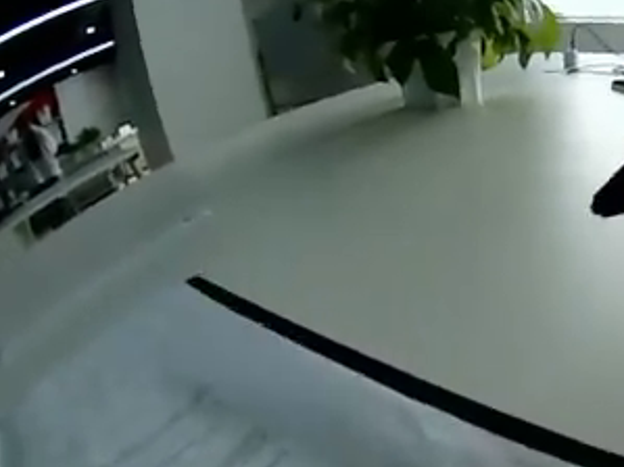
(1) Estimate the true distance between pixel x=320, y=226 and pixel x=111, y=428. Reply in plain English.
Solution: ~21.7 centimeters
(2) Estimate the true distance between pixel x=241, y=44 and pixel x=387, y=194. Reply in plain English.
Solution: ~280.7 centimeters
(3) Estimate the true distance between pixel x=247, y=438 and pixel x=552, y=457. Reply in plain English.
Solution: ~11.2 centimeters
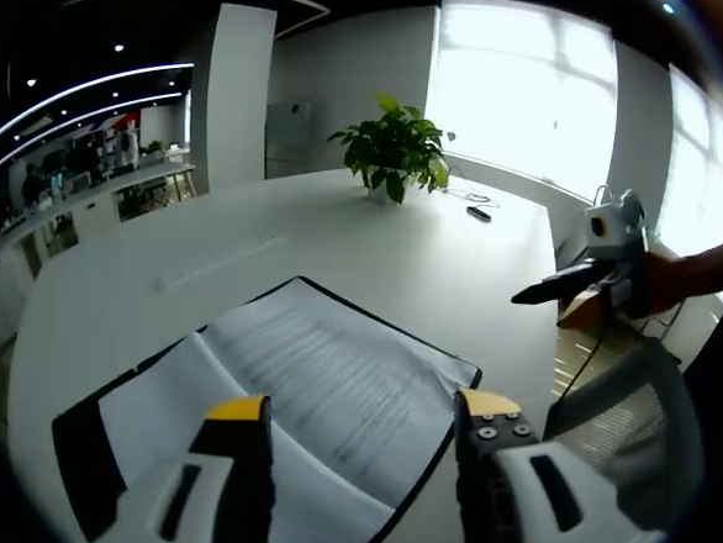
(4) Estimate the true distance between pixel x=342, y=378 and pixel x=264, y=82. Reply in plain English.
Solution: ~313.4 centimeters
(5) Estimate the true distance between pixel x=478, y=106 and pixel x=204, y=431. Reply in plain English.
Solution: ~259.1 centimeters
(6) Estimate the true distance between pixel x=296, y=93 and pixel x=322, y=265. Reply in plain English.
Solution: ~338.6 centimeters
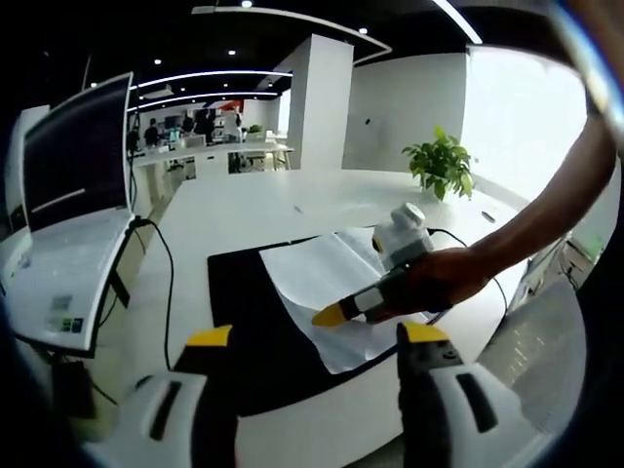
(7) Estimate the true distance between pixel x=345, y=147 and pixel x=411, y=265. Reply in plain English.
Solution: ~404.1 centimeters
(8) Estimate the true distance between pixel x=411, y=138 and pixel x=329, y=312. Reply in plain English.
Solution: ~308.8 centimeters
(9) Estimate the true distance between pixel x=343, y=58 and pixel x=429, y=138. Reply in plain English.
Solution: ~176.8 centimeters
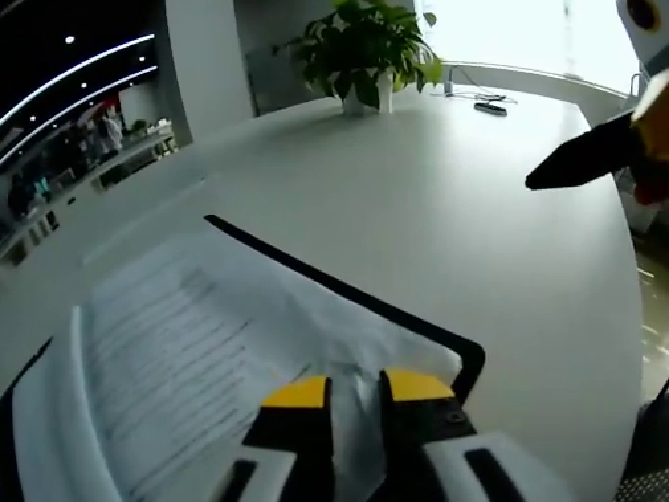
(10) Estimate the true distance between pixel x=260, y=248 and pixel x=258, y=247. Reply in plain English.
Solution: ~0.3 centimeters
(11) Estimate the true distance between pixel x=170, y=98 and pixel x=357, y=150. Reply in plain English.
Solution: ~285.3 centimeters
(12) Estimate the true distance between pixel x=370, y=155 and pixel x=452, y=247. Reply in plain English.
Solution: ~23.4 centimeters
